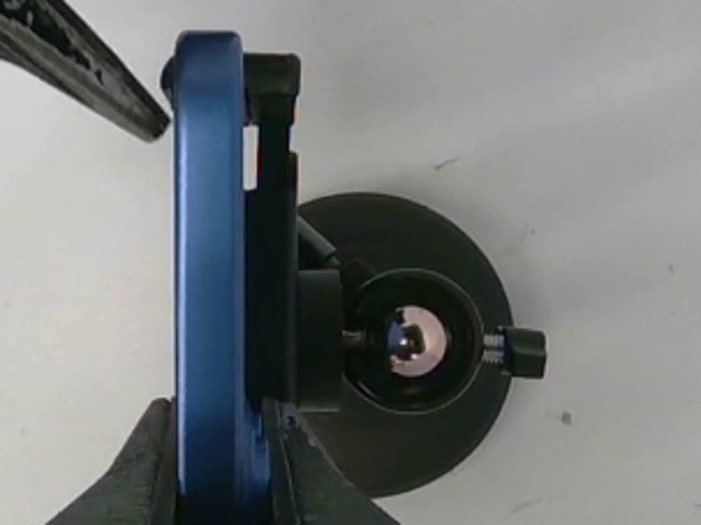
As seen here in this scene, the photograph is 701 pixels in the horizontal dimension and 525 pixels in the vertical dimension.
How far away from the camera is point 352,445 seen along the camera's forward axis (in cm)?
32.6

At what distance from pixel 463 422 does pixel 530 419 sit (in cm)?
2.8

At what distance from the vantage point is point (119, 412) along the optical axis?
1.110 feet

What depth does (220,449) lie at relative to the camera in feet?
0.334

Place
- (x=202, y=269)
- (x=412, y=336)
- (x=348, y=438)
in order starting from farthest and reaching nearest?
(x=348, y=438)
(x=412, y=336)
(x=202, y=269)

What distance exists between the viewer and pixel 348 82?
1.169ft

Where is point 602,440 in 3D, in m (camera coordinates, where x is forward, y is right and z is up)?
(0.342, 0.091, -0.066)

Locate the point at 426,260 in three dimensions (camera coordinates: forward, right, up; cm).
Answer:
(33.5, 2.7, 0.0)

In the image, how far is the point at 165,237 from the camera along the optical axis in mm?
347

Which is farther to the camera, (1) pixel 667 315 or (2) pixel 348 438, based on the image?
(1) pixel 667 315

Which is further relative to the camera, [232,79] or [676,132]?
[676,132]

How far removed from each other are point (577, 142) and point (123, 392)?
196 millimetres

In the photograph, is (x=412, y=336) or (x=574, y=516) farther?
(x=574, y=516)

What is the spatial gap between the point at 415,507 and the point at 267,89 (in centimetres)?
21.8

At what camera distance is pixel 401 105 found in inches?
14.01

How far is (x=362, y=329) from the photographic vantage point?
0.172 m

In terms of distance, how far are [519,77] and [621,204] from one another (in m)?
0.061

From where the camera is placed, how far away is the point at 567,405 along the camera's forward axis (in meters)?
0.343

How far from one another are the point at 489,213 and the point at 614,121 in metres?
0.058

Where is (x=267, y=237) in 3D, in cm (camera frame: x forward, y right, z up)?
(14.5, -1.4, 0.4)

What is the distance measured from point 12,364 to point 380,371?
21.8 centimetres

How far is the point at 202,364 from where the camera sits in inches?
4.02

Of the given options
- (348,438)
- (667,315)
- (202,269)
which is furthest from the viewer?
(667,315)
